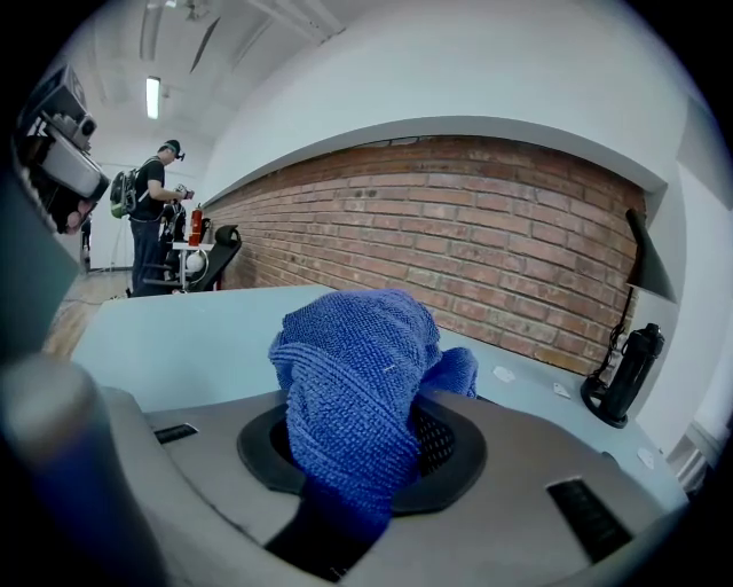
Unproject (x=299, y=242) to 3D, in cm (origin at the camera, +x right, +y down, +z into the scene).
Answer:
(-37.8, -27.7, 91.2)

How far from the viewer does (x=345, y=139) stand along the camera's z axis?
59.4 centimetres

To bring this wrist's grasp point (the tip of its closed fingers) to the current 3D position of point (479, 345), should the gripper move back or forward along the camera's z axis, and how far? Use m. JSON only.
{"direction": "forward", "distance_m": 0.344}

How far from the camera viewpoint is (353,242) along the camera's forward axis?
0.72 m

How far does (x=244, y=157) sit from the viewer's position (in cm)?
112.3

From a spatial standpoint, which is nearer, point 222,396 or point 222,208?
point 222,396

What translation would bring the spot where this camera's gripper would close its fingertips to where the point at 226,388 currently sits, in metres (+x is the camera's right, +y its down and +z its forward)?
(-0.170, 0.068, 0.058)

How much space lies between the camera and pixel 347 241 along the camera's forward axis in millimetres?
735

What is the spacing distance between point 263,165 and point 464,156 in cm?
119.3

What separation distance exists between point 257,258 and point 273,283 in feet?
1.08

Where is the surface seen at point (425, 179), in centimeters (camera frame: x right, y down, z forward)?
(20.8, -40.3, 53.9)

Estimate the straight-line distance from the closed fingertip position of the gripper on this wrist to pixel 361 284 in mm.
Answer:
612

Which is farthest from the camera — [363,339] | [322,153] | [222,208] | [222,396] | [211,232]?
[211,232]

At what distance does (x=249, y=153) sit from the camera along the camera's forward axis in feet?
3.48

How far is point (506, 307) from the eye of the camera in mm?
442

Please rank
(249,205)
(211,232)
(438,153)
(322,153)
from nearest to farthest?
(438,153) < (322,153) < (249,205) < (211,232)

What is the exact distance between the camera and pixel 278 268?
1038mm

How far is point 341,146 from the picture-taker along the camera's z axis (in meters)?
0.65

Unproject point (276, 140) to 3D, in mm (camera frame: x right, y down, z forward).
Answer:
(-579, -970, 820)

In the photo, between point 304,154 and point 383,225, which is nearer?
point 383,225

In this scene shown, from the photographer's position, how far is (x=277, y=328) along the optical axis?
34.3cm

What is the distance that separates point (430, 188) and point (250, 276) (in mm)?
1445

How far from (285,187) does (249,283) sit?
2.794ft

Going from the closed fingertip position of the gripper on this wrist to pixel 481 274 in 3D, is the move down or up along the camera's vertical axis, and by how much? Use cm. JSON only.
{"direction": "up", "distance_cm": 10.7}

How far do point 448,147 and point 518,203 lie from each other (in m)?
0.31

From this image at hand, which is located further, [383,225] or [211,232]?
[211,232]

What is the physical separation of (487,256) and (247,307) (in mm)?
698
